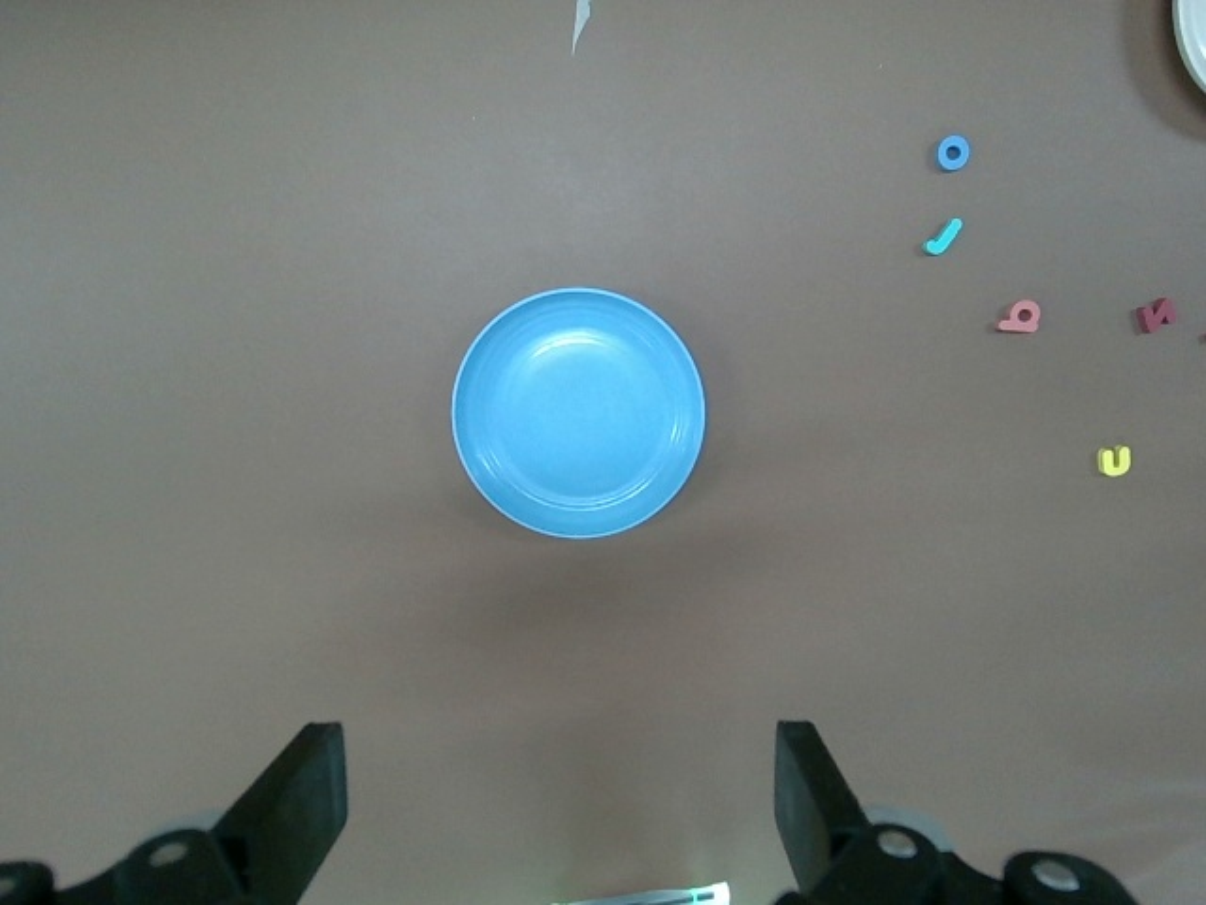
Operator: Any idea how wide the blue plate is (cm)? A rough figure will do. Leave out the unit.
Robot: 20
Operator: In this picture, how far from the camera is the blue plate (cm)? A rough figure will do. Leave out the unit.
Robot: 58
